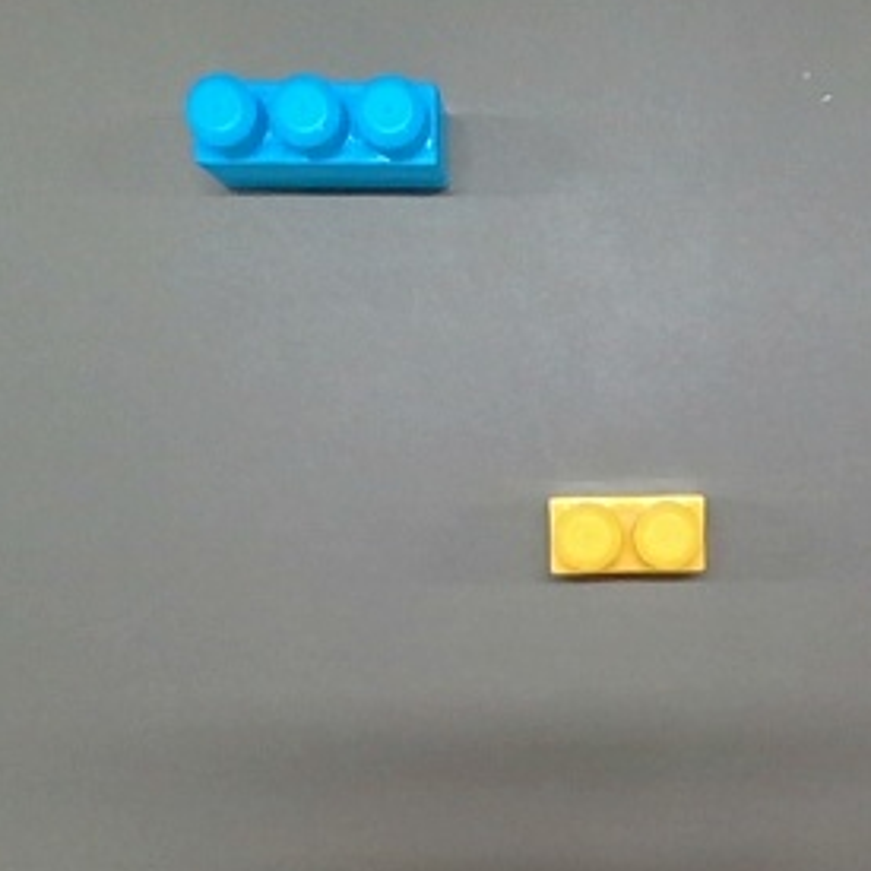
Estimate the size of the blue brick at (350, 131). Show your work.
Real size ≈ 9.6 cm
Edge pixels: (191, 131), (445, 131)
Apparent size = 445 - 191 = 254 px
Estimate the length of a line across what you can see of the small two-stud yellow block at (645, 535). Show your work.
Real size ≈ 6.2 cm
Edge pixels: (549, 535), (704, 535)
Apparent size = 704 - 549 = 155 px
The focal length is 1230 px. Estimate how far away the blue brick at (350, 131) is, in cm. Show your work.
Distance = focal length * real size / apparent size = 1230 * 9.6 / 254 = 46.5 cm
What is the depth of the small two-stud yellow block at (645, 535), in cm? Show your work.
Distance = focal length * real size / apparent size = 1230 * 6.2 / 155 = 49.2 cm
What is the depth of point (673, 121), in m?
0.513
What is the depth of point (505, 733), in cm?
54.0
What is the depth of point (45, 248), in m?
0.512
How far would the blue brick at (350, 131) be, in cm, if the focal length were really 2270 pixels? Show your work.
Distance = focal length * real size / apparent size = 2270 * 9.6 / 254 = 85.8 cm
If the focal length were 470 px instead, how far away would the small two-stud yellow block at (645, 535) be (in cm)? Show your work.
Distance = focal length * real size / apparent size = 470 * 6.2 / 155 = 18.8 cm
